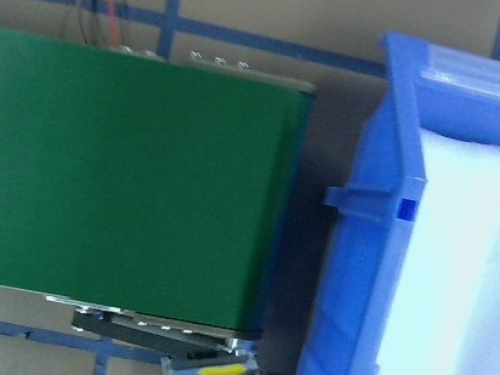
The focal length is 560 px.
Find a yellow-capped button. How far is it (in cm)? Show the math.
Pixel: (223, 373)
Edge pixels: (198, 373), (245, 373)
Size in pixels = 245 - 198 = 47 px
True size ≈ 1.5 cm
Depth = focal length · true size / size in pixels = 560 · 1.5 / 47 = 17.9 cm
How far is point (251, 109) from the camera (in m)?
0.333
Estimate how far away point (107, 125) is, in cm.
33.2
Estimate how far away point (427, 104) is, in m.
0.356
